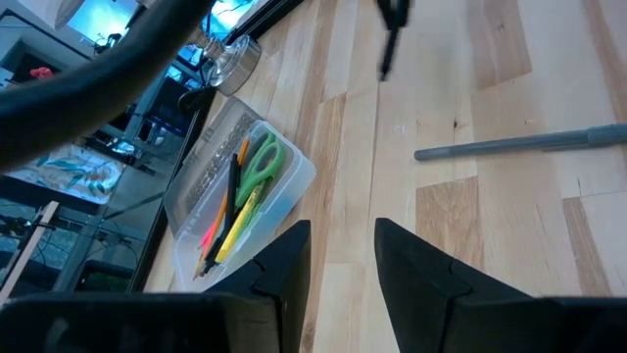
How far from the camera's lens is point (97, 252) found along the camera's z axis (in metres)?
2.857

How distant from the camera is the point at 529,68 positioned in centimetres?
22.8

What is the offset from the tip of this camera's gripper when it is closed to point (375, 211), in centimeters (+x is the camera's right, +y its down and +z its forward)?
(4.1, 0.8, 16.0)

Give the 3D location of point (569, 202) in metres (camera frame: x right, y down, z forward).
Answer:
(0.144, 0.013, 0.178)

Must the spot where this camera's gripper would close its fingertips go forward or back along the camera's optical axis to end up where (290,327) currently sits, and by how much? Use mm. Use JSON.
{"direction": "back", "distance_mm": 41}

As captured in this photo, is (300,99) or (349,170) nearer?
(349,170)

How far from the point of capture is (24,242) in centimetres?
241.0

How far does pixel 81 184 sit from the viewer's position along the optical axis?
3686 mm

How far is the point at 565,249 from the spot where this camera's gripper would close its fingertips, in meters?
0.140

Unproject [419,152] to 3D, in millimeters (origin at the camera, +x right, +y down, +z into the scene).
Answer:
(86, -22, 261)

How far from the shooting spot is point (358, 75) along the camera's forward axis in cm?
37.0

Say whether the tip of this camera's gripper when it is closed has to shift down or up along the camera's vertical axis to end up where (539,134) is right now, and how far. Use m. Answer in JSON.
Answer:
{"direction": "up", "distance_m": 0.048}

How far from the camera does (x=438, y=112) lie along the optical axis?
10.54 inches

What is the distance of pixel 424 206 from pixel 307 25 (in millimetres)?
414

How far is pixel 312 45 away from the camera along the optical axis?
1.602 feet

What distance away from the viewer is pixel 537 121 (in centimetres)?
20.9

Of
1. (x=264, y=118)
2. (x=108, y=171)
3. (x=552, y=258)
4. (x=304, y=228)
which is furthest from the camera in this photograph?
(x=108, y=171)

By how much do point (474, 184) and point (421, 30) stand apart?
19.1cm

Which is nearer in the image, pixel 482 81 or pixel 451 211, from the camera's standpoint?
pixel 451 211

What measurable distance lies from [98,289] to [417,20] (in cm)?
296.5

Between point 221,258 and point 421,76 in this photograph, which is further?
point 221,258

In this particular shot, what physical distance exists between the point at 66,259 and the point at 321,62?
10.438 feet

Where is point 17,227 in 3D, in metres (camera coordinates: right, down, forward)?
(-2.685, 0.433, 2.822)

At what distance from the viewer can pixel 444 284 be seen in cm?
6.3

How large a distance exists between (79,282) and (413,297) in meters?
3.035

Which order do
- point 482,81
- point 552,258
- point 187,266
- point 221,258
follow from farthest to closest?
point 187,266
point 221,258
point 482,81
point 552,258

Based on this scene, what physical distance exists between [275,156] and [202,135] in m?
0.224
